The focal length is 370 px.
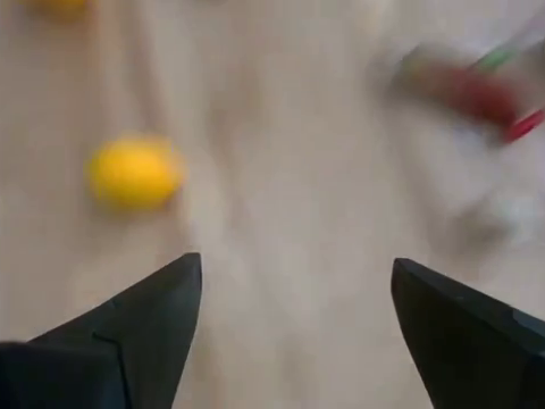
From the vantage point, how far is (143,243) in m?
0.290

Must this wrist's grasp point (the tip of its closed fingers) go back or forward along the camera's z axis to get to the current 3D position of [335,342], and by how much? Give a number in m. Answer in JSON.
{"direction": "forward", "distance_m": 0.173}

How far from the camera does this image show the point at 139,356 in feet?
0.209

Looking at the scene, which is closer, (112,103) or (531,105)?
(112,103)

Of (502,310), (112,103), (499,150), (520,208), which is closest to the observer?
(502,310)

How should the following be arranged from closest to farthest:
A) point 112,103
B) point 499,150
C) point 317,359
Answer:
point 317,359, point 112,103, point 499,150

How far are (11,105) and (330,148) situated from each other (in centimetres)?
28.7

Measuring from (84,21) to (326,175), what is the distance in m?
0.283

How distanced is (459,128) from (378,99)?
85mm

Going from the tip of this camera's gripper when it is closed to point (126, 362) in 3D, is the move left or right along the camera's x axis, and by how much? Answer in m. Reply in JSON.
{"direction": "left", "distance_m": 0.033}

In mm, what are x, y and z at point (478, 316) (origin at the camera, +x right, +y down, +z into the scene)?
(40, 22, 71)

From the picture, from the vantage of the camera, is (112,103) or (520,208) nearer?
(520,208)

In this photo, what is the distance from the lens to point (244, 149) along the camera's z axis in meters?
0.330

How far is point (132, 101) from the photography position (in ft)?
1.095

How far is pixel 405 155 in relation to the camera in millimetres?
349

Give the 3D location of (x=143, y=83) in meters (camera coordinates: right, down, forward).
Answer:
(-0.121, -0.113, 0.342)

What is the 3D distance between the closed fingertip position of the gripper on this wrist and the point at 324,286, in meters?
0.195

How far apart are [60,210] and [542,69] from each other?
1.660ft

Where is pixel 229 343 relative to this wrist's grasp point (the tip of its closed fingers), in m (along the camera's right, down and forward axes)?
(-0.041, 0.084, 0.163)

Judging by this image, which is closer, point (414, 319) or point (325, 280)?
point (414, 319)

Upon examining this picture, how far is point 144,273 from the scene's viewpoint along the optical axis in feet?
0.926

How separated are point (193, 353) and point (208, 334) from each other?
0.055ft

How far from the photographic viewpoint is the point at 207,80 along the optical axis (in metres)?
0.352

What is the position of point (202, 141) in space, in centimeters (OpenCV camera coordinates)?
(-6.2, -5.6, 32.8)

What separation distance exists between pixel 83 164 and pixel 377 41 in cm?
31.9

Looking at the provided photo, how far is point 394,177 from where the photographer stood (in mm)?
339

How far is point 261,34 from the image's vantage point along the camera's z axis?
14.98 inches
